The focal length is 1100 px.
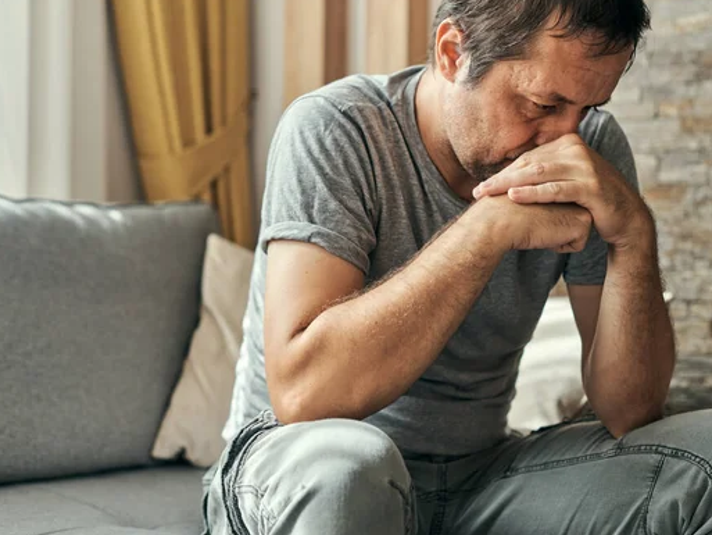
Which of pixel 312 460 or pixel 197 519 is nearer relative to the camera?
pixel 312 460

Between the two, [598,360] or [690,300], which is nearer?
[598,360]

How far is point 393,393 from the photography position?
1.29m

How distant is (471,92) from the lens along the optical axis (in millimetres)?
1453

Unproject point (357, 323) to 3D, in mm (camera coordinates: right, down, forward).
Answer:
(2, 64, 1268)

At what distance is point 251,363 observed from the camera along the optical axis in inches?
60.5

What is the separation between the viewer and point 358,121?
148 centimetres

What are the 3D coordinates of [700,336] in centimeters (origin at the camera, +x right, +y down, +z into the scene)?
(67, 14, 215)

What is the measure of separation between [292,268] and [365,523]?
0.38 meters

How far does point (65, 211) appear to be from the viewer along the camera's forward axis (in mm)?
1968

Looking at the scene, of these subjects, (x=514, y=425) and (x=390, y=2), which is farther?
(x=390, y=2)

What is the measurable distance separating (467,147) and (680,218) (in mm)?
843

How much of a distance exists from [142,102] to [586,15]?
1.34 m

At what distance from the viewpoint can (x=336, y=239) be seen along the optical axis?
1341 mm

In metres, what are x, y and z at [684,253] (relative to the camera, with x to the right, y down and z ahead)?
(0.64, -0.03, 2.15)

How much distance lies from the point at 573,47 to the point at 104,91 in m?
1.36

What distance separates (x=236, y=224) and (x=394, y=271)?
132 centimetres

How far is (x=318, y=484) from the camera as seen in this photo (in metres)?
1.05

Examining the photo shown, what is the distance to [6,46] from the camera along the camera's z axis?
7.10 feet

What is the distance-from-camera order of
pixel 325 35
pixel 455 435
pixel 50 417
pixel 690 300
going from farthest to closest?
pixel 325 35
pixel 690 300
pixel 50 417
pixel 455 435

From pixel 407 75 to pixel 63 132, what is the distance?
0.95 meters

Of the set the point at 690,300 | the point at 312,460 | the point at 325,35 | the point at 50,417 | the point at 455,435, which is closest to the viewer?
the point at 312,460

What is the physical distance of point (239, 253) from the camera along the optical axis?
217 centimetres
